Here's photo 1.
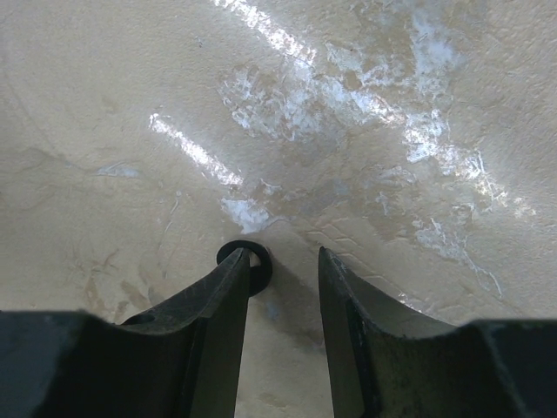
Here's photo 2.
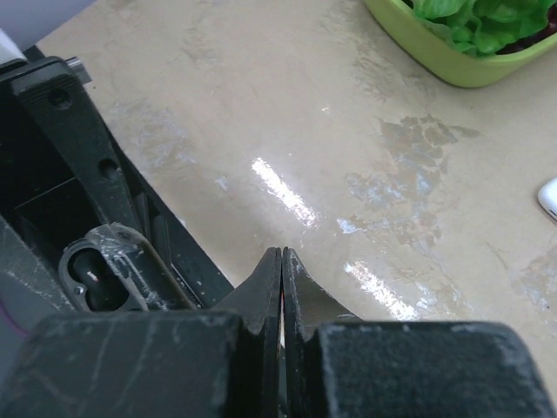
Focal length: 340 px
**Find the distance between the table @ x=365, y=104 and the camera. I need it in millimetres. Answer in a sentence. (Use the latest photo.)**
I'd estimate 437 mm.

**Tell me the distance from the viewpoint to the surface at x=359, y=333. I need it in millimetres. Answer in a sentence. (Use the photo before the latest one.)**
The surface at x=359, y=333 sits about 68 mm away.

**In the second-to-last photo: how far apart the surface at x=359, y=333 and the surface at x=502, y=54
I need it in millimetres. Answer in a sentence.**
They're about 123 mm apart.

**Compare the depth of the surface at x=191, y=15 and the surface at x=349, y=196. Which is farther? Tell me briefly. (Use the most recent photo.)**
The surface at x=191, y=15, by depth.

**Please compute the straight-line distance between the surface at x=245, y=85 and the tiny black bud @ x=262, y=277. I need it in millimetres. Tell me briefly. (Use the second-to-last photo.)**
Roughly 87 mm.

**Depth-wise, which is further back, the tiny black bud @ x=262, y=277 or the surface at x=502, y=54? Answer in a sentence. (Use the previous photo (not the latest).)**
My answer is the tiny black bud @ x=262, y=277.

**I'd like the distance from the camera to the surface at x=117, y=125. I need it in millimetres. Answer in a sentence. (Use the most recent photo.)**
Its depth is about 468 mm.

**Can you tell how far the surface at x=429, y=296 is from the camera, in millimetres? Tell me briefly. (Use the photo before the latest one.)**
Roughly 149 mm from the viewpoint.

